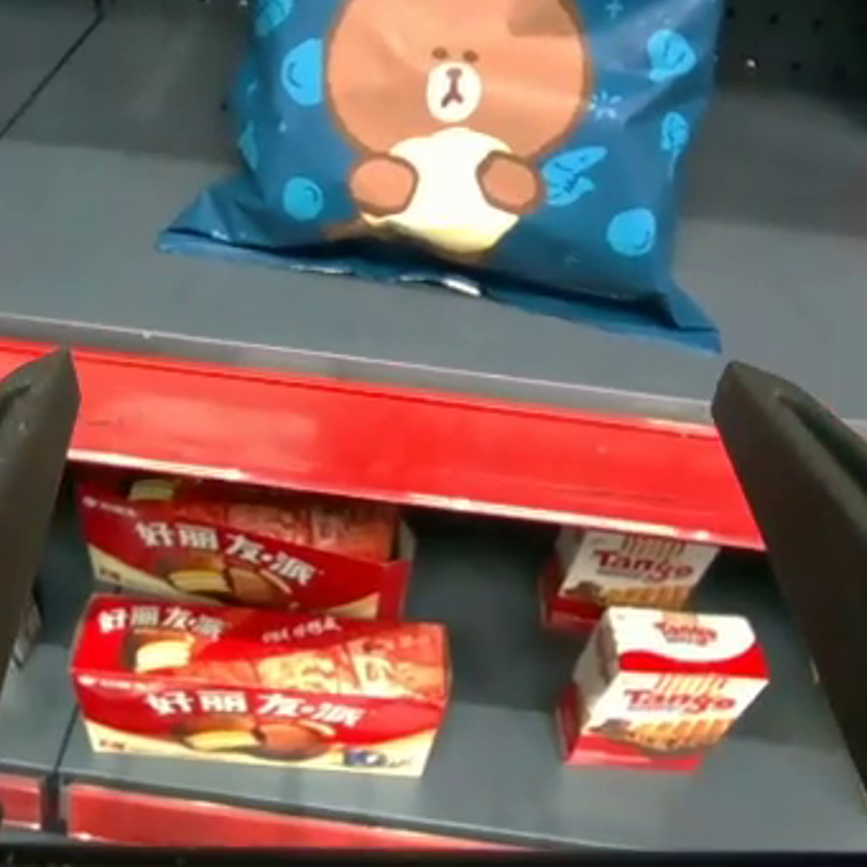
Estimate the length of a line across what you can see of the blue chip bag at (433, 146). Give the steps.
Actual size ≈ 16.0 cm
Edges: (239, 145), (685, 148)
Size in pixels = sqrt((685 - 239)^2 + (148 - 145)^2) = 446 px
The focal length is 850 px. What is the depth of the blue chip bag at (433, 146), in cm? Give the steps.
Depth = focal length * actual size / size in pixels = 850 * 16.0 / 446 = 30.5 cm
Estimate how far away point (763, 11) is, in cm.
47.0
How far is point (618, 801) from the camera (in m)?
0.597
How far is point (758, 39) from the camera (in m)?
0.479
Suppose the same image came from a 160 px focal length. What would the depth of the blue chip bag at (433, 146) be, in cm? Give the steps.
Depth = focal length * actual size / size in pixels = 160 * 16.0 / 446 = 5.7 cm
